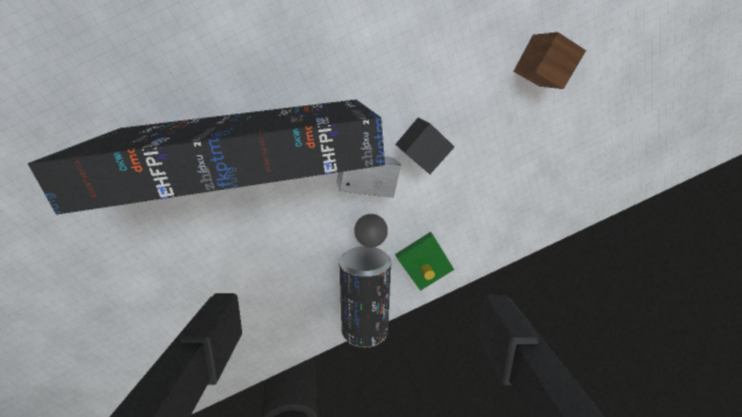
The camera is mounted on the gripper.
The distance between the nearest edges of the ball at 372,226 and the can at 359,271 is 1.1 centimetres.
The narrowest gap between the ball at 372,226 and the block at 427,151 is 7.9 centimetres.
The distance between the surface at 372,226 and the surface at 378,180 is 5.7 centimetres.
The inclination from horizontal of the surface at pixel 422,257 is 0°.
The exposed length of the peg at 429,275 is 1.7 centimetres.
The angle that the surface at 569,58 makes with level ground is 0°.
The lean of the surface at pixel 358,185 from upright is 90°.
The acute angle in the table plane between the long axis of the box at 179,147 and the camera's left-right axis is 5°.
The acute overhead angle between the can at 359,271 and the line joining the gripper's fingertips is 89°.
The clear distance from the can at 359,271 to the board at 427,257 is 2.0 centimetres.
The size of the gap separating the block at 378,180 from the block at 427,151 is 1.3 centimetres.
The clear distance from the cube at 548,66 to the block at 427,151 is 11.3 centimetres.
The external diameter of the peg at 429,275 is 1.5 centimetres.
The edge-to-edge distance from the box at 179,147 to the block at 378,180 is 1.6 centimetres.
